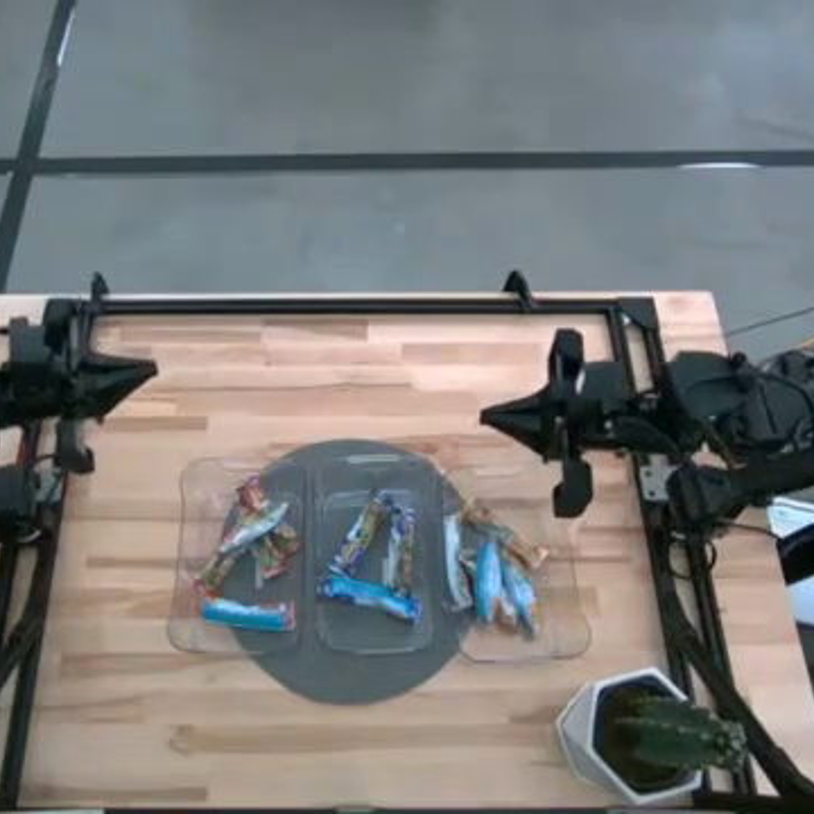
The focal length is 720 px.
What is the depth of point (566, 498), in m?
0.644
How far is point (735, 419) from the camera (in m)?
0.652
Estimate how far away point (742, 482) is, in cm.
87.4
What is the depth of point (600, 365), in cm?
64.5
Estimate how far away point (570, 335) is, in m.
0.722
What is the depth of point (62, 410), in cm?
70.1
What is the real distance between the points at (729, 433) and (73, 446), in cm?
59.0
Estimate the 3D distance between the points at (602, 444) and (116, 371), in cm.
48.1
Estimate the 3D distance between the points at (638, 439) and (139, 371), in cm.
48.7
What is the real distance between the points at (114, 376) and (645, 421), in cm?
51.1
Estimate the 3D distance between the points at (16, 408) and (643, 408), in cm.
59.5
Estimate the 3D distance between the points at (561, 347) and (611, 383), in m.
0.094
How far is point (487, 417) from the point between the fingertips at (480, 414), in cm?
1.0
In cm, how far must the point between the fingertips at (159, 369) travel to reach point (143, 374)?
1.8
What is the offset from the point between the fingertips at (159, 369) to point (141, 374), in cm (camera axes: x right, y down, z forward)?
-1.5, 0.5, -1.3
